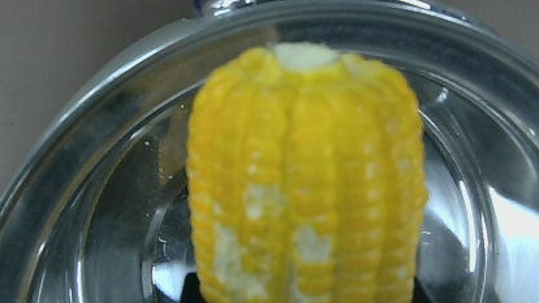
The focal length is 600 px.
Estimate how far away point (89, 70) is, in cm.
30.8
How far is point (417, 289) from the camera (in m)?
0.149
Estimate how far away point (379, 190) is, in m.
0.133
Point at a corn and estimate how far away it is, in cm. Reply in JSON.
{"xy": [307, 195], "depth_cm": 13.0}
